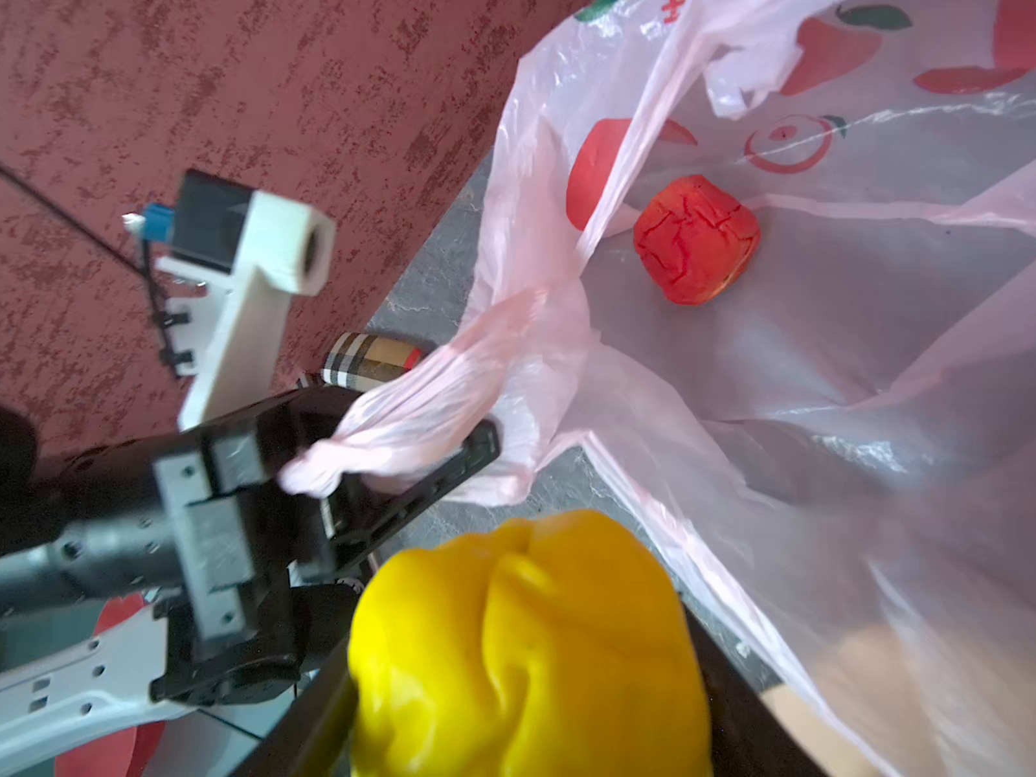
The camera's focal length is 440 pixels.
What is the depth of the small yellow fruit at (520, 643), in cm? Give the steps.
Physical size ~ 6.0 cm
Opposite edges: (349, 643), (692, 643)
Apparent size = 692 - 349 = 343 px
Depth = focal length * physical size / apparent size = 440 * 6.0 / 343 = 7.7 cm
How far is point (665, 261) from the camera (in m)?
0.274
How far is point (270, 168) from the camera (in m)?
0.441
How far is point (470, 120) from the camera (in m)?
0.525
